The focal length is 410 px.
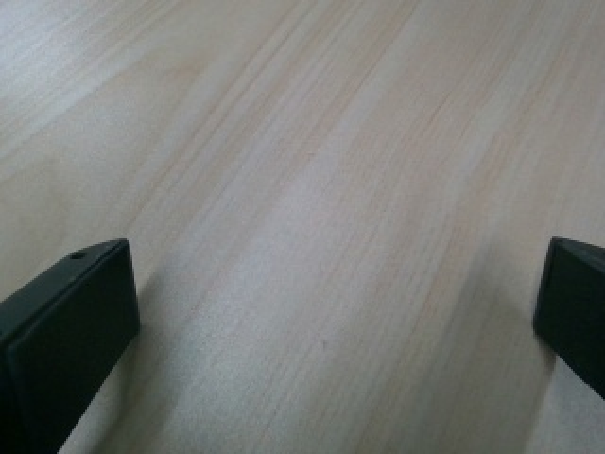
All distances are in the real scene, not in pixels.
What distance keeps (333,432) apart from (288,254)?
42 millimetres

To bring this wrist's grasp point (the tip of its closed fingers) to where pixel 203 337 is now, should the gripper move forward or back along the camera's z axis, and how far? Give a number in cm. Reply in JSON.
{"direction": "back", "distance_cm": 1.9}

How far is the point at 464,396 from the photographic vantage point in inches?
3.54

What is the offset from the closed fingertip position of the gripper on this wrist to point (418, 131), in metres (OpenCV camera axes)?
(0.027, -0.036, 0.010)

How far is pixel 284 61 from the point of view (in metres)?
0.136

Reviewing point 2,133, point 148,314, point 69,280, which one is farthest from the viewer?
point 2,133

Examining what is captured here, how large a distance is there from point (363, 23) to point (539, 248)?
0.096 metres

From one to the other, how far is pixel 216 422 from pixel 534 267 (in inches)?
3.33

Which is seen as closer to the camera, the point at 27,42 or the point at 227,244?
the point at 227,244

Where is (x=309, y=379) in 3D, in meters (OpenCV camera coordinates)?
(0.001, 0.034, 0.091)

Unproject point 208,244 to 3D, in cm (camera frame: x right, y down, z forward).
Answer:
(-2.4, 0.5, 10.5)

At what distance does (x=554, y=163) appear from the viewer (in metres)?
0.119

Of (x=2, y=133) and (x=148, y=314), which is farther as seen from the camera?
(x=2, y=133)

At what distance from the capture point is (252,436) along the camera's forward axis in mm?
86

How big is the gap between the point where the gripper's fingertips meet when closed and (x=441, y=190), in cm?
3.6

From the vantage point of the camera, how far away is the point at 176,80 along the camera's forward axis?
0.431ft

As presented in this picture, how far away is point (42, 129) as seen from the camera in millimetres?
121

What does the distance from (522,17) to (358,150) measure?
87 mm

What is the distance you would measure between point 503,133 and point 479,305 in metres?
0.056

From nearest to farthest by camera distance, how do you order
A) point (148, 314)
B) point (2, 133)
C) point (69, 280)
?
point (69, 280), point (148, 314), point (2, 133)

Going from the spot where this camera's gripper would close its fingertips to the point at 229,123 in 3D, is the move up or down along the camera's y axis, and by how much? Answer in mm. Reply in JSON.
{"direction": "up", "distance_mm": 39}

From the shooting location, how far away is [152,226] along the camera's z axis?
107 millimetres

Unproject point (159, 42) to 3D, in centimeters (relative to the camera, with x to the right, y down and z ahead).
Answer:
(-4.9, -6.3, 13.9)

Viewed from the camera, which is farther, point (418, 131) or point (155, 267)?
point (418, 131)

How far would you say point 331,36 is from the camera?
142 millimetres

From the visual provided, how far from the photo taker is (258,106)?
127mm

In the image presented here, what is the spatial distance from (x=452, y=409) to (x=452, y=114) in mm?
84
